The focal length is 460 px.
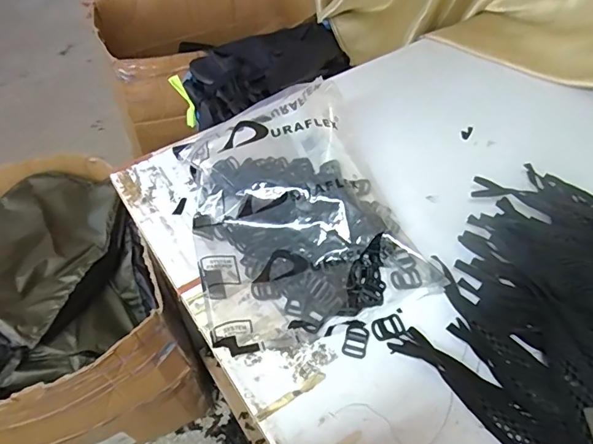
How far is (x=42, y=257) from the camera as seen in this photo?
34.78 inches

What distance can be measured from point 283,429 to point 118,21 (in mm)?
1486

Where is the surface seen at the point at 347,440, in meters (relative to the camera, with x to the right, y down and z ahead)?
(0.051, 0.220, 0.458)

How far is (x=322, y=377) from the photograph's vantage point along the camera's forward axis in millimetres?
502

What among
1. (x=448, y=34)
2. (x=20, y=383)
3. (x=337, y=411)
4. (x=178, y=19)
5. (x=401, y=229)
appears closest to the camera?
(x=337, y=411)

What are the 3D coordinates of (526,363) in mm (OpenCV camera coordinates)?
(244, 150, 485)

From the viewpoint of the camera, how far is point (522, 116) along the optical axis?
76.2 cm

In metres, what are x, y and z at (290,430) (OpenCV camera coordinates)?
(-0.007, 0.213, 0.467)

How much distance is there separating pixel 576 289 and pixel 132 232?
0.853m

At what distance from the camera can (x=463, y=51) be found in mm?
913

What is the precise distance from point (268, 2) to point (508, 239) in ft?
4.758

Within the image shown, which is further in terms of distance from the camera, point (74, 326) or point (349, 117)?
point (74, 326)

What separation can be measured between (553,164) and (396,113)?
25.5 centimetres

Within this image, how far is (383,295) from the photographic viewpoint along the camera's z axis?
55.2 centimetres

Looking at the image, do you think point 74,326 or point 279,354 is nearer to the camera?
point 279,354

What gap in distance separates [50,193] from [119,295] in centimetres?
29.7

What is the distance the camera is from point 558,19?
878 mm

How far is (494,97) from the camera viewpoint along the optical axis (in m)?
0.799

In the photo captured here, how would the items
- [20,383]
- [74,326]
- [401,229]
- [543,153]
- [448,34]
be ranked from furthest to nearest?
[448,34] > [74,326] > [20,383] > [543,153] > [401,229]

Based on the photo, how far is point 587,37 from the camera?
831mm

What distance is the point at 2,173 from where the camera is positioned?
3.410 ft

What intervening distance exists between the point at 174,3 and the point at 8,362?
129.0cm
